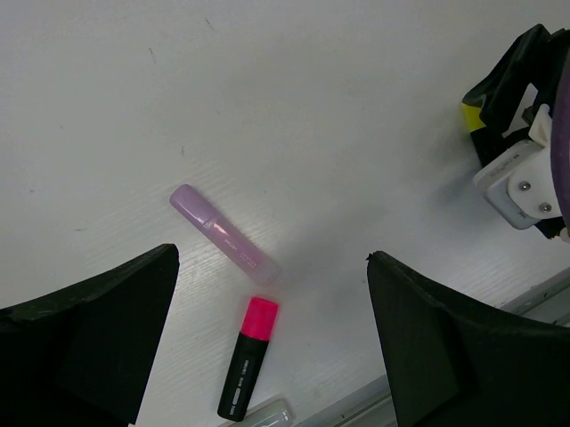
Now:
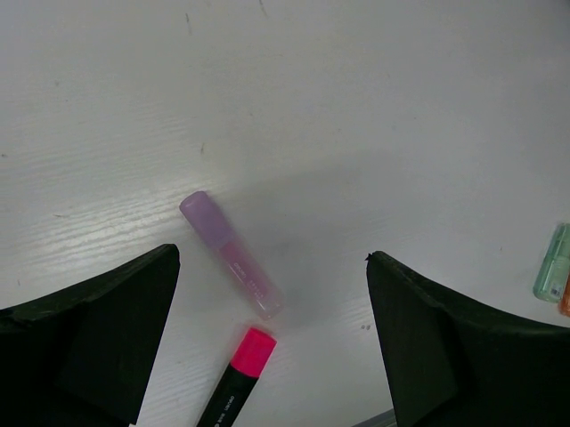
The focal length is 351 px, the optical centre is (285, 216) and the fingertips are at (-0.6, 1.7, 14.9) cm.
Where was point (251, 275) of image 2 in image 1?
[242, 248]
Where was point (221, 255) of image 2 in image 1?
[211, 234]
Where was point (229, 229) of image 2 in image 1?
[215, 210]
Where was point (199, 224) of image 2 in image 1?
[188, 211]
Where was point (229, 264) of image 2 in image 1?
[220, 241]
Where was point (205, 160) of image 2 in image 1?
[186, 159]
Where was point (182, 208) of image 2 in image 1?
[171, 201]
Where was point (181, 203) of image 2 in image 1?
[170, 196]
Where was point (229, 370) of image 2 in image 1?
[240, 338]
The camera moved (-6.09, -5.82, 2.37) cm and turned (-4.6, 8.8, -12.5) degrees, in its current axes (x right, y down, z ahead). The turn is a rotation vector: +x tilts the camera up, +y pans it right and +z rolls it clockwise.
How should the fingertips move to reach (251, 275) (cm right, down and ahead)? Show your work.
Match in image 1: (242, 248)
Lens distortion: small
Corrected for the turn = (242, 248) rotated by (4.6, -8.8, 12.5) degrees = (183, 204)
Shift in y = 204 − 275 = -71 px
Pixels from centre = 204 − 216 = -12 px
Depth = (focal length × move down − pixels from centre × move ahead) ÷ shift = (351 × (-5.82) − (-12) × 2.37) ÷ (-71) = (-2042.82 − (-28.44)) ÷ (-71) = -2014.38 ÷ (-71) = 28.4 cm
Right of the camera = (x − centre x) × depth ÷ focal length = (251 − 285) × 28.4 ÷ 351 = -2.8 cm
Down from the camera = (y − centre y) × depth ÷ focal length = (275 − 216) × 28.4 ÷ 351 = 4.8 cm
Offset = (right, down, depth) − fingertips = (-2.8, 4.8, 28.4) − (-0.6, 1.7, 14.9) = (-2.2, 3.1, 13.5) cm
Between the fingers? no
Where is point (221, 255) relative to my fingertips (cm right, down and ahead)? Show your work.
Match in image 1: (211, 234)
Lens distortion: small
Corrected for the turn = (211, 234) rotated by (4.6, -8.8, 12.5) degrees = (153, 183)
Shift in y = 183 − 255 = -72 px
Pixels from centre = 183 − 216 = -33 px
Depth = (focal length × move down − pixels from centre × move ahead) ÷ shift = (351 × (-5.82) − (-33) × 2.37) ÷ (-72) = (-2042.82 − (-78.21)) ÷ (-72) = -1964.61 ÷ (-72) = 27.3 cm
Right of the camera = (x − centre x) × depth ÷ focal length = (221 − 285) × 27.3 ÷ 351 = -5.0 cm
Down from the camera = (y − centre y) × depth ÷ focal length = (255 − 216) × 27.3 ÷ 351 = 3.0 cm
Offset = (right, down, depth) − fingertips = (-5.0, 3.0, 27.3) − (-0.6, 1.7, 14.9) = (-4.4, 1.3, 12.4) cm
Between the fingers? no
